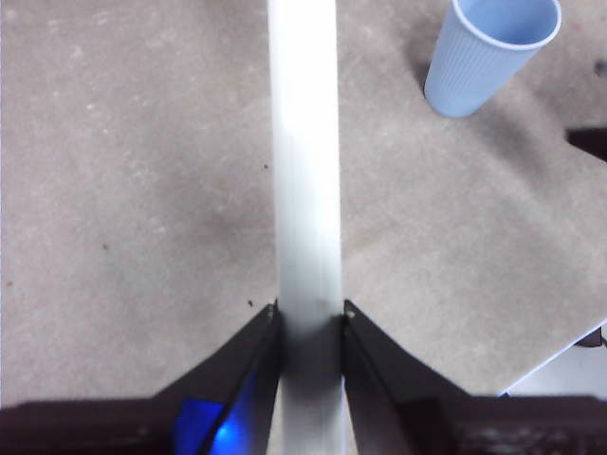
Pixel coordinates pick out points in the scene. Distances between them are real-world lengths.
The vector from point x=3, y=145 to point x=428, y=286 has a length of 15.0 inches.
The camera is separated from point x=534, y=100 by 17.0 inches.
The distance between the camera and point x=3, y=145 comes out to 14.7 inches.
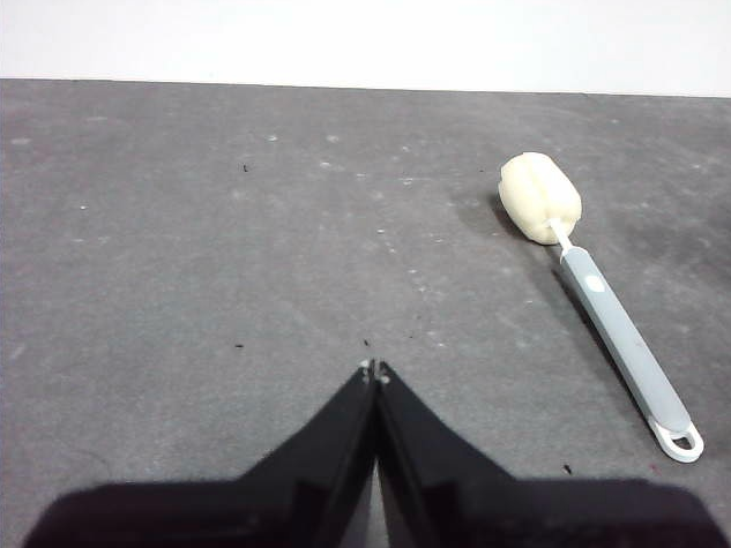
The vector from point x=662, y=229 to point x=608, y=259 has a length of 3.6 inches.
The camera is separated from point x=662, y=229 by 18.3 inches.
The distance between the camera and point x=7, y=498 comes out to 8.6 inches.
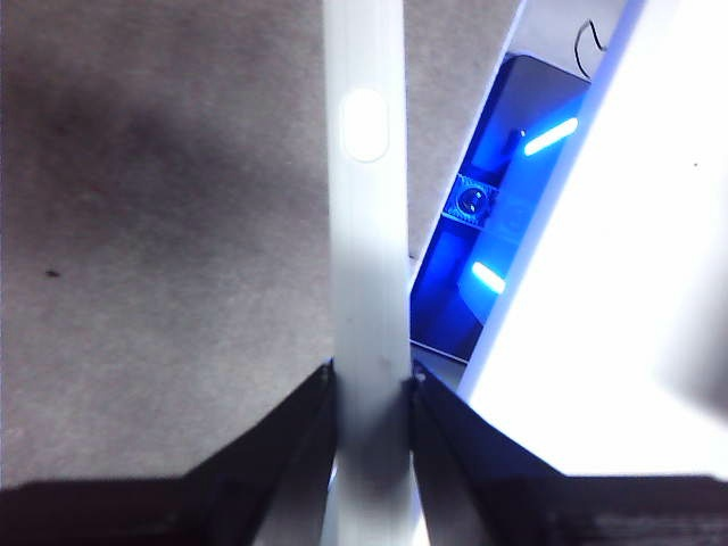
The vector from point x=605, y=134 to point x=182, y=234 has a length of 7.9 inches.
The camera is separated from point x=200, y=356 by 9.6 inches.
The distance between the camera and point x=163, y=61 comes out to 8.9 inches.
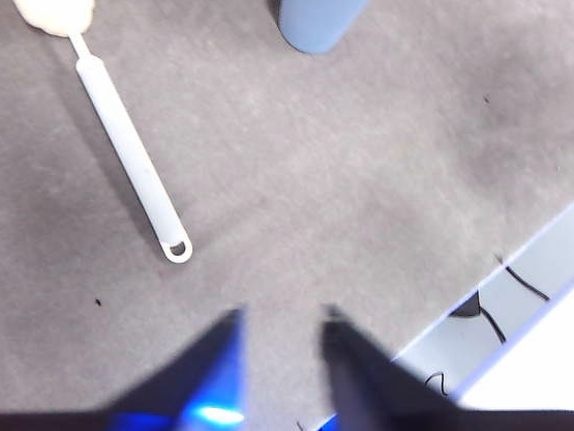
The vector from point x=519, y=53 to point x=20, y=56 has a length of 18.6 inches.
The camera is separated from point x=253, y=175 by 14.7 inches.
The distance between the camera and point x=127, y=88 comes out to 14.7 inches.
